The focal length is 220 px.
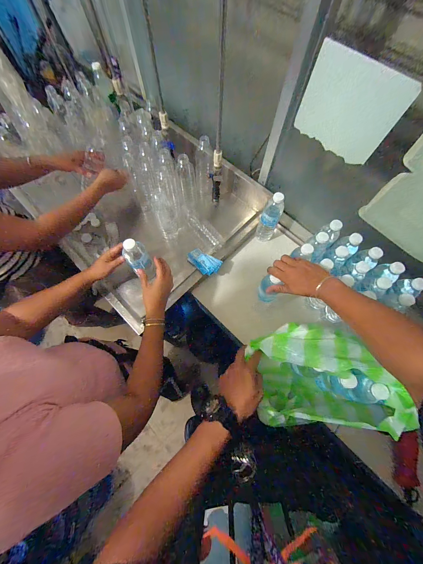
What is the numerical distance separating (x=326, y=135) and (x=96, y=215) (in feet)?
2.437

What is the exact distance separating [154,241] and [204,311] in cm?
40.3

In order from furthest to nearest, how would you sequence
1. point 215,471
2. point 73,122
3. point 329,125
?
point 73,122 → point 329,125 → point 215,471

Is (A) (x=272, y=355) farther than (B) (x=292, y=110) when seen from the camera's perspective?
No

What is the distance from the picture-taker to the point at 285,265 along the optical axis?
542 millimetres

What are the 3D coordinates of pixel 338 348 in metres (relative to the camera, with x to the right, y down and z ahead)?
(0.264, 0.138, 0.454)

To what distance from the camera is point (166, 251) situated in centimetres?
77.3

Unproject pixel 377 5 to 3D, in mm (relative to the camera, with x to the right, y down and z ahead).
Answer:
(376, -624, 494)

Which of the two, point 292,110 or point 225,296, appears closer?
point 292,110

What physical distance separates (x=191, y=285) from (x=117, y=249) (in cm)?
24.6

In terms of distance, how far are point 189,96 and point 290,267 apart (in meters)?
0.696

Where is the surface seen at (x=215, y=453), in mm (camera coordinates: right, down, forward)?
(6, 275, 350)

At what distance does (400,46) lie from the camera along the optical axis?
507mm

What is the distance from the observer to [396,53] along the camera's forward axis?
1.699 feet

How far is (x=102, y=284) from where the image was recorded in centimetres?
69.9

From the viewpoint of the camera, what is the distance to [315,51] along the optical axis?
437 mm

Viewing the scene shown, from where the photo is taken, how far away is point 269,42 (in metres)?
0.537

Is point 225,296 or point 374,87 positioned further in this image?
point 225,296

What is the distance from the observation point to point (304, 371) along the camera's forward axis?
549 mm

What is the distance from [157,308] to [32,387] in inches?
10.76

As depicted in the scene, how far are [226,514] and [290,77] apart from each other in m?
0.792

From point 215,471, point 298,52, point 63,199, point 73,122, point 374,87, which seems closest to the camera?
point 215,471

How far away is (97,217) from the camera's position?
0.785 metres
